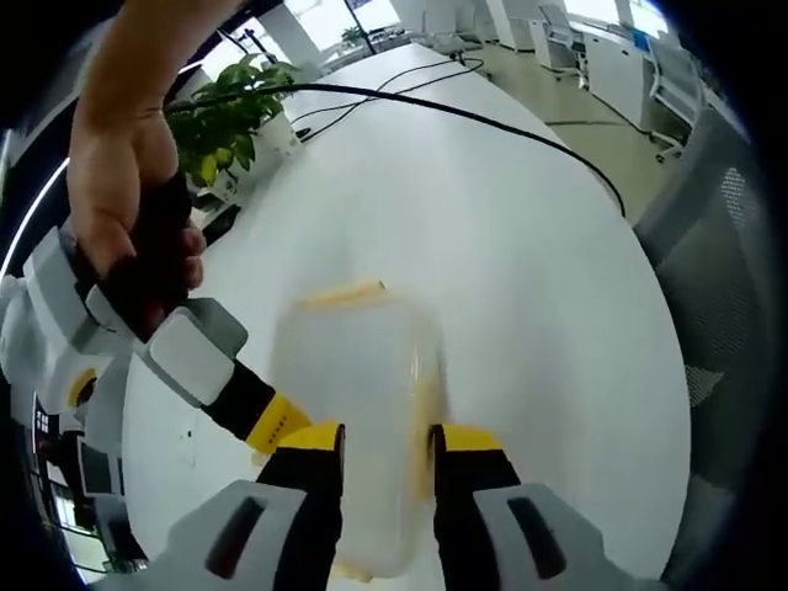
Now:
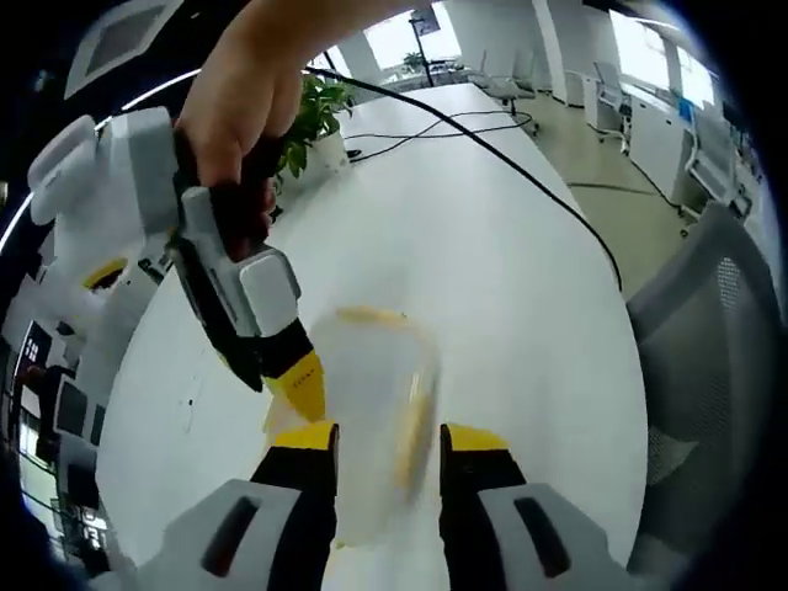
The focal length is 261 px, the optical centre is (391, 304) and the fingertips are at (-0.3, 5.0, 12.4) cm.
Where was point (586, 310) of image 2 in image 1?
[591, 243]
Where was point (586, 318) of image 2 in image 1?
[593, 251]
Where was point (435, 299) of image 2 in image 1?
[416, 261]
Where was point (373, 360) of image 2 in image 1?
[359, 345]
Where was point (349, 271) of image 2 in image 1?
[316, 252]
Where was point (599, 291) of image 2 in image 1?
[598, 220]
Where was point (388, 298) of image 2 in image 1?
[363, 271]
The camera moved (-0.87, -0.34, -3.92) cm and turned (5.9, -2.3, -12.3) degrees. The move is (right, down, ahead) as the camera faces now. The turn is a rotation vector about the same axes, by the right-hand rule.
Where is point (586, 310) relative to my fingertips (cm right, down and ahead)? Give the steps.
In image 1: (591, 243)
Lens distortion: too large to triangulate
Depth by eye ~ 21.9 cm
Right of the camera ~ 20.7 cm
Down from the camera ~ 0.6 cm
Offset = (right, down, depth) - fingertips = (20.7, 0.6, 21.9) - (-0.3, 5.0, 12.4) = (21.0, -4.4, 9.5) cm
Would closing now pinch that exact spot? no
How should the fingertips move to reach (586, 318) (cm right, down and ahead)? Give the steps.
In image 1: (593, 251)
Lens distortion: too large to triangulate
Depth by eye ~ 21.4 cm
Right of the camera ~ 20.3 cm
Down from the camera ~ 1.4 cm
Offset = (right, down, depth) - fingertips = (20.3, 1.4, 21.4) - (-0.3, 5.0, 12.4) = (20.6, -3.6, 9.0) cm
Would closing now pinch that exact spot? no
